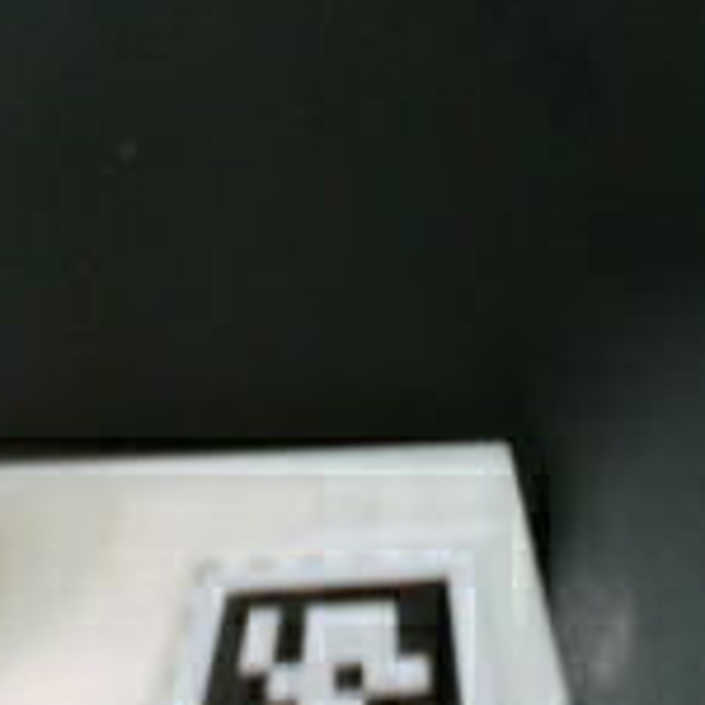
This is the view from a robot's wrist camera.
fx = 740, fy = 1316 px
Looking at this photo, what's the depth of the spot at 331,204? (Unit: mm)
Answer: ~83 millimeters
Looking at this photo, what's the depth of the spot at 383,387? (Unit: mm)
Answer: ~87 millimeters
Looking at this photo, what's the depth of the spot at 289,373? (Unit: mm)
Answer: ~87 millimeters
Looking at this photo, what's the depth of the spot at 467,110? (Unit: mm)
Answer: ~81 millimeters
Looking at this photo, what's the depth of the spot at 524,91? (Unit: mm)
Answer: ~81 millimeters
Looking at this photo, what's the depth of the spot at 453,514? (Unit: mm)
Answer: ~76 millimeters
